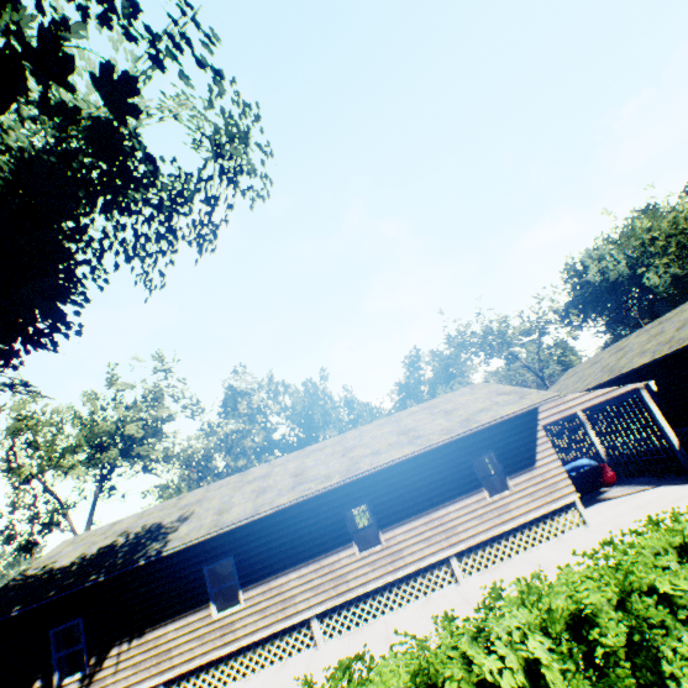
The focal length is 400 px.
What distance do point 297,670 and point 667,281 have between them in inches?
3569

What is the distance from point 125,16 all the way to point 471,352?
62.1m

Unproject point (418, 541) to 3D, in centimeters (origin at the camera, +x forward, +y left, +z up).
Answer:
(1369, -261, -688)

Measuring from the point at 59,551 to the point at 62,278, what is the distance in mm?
12408

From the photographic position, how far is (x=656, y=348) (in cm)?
1837

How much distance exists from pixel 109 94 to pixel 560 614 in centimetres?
882

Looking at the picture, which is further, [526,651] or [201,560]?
[201,560]

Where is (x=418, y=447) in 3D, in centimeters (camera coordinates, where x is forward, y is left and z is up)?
(1367, -261, -363)

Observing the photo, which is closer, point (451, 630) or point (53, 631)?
point (451, 630)

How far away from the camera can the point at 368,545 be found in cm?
2266

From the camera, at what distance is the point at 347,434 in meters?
19.6

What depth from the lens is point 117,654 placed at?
12934 mm

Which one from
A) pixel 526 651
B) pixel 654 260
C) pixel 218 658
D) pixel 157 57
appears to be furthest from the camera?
pixel 654 260

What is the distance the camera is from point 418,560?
44.3 ft

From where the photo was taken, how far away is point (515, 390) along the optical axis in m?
16.4

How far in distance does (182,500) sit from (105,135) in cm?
1639

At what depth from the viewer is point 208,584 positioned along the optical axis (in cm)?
1349

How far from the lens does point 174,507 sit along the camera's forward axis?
17625 mm

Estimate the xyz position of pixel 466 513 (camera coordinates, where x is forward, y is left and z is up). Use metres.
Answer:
(13.94, -4.39, -6.04)

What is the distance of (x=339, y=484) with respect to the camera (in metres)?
13.3

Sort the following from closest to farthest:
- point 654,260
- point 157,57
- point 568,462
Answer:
point 157,57 < point 568,462 < point 654,260

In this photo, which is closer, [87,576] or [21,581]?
[87,576]

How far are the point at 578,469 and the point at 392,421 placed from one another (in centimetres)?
877
